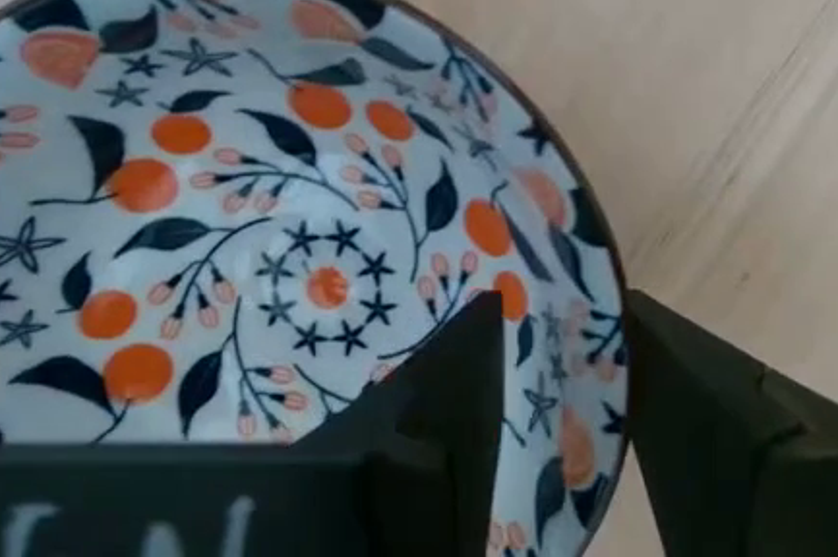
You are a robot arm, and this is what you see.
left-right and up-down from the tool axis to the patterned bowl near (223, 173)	left by 0.068 metres, then up by 0.020 metres
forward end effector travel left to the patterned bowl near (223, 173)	0.026 metres
